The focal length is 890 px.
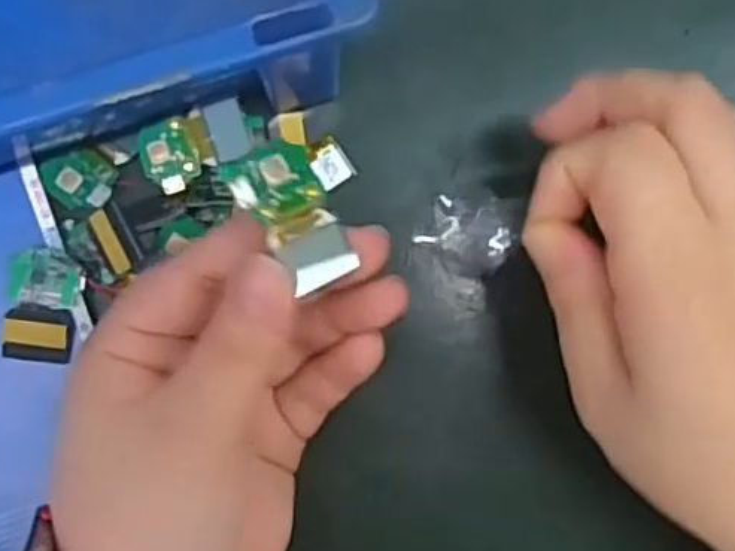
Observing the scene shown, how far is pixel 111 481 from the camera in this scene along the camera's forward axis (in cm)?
23.6

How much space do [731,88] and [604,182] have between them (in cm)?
11.6

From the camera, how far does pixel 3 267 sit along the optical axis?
300mm

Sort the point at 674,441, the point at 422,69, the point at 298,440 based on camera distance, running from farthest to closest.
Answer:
the point at 422,69, the point at 298,440, the point at 674,441

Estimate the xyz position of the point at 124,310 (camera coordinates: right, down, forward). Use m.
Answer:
(-0.068, 0.010, 0.250)

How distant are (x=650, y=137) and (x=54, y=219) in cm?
19.3

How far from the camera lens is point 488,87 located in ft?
1.031

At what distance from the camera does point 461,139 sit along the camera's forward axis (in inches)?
12.54

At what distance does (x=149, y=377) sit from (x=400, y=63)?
0.480 feet

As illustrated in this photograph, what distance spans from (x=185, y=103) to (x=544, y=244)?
13.3 centimetres

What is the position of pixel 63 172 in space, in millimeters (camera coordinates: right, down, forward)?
(-103, -35, 303)

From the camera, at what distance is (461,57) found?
314 mm

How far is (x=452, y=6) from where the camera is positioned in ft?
1.024

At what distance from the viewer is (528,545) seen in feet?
1.075

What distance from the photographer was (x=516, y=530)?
12.94 inches

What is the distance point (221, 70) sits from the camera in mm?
246

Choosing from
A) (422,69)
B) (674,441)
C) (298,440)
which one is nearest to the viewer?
(674,441)

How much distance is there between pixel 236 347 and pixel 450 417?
0.128 m

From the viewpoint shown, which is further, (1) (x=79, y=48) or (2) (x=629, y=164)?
(1) (x=79, y=48)

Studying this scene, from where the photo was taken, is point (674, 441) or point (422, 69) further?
point (422, 69)

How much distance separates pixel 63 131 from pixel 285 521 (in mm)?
150

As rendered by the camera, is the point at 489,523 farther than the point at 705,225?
Yes

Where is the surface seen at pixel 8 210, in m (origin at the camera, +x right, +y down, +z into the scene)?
(-0.121, -0.022, 0.301)
